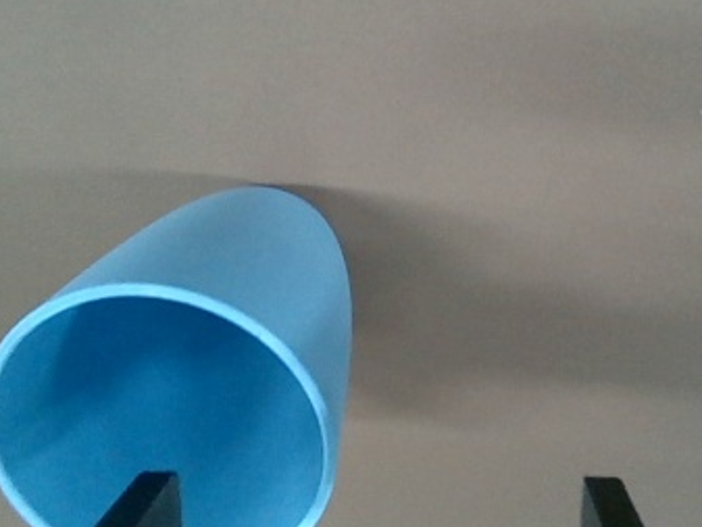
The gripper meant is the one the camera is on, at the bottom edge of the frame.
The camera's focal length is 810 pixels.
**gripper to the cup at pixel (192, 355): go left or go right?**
Left

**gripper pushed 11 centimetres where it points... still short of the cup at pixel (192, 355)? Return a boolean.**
False

